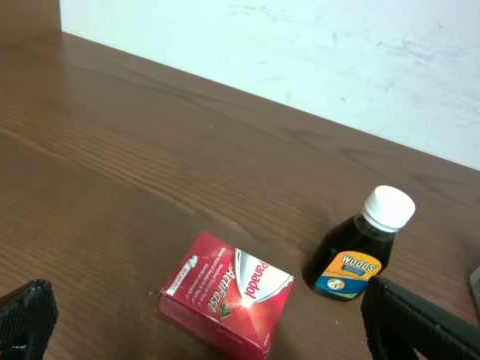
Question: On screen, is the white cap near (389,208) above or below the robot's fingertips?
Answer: above

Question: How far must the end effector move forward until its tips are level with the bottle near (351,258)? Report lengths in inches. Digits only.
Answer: 5

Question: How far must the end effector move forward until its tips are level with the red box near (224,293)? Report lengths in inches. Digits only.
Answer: 4

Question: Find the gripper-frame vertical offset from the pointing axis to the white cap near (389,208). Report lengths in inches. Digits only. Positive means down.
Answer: 2

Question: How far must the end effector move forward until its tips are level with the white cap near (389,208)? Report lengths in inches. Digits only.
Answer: 5

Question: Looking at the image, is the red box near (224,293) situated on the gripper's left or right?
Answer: right

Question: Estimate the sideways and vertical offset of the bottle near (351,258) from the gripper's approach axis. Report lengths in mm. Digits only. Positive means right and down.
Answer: [121, 98]

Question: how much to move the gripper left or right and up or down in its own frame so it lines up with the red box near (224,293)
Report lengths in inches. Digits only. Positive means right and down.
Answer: [1, 4]

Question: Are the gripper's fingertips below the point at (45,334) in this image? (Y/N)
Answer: N

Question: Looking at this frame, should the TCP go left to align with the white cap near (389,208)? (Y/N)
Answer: N

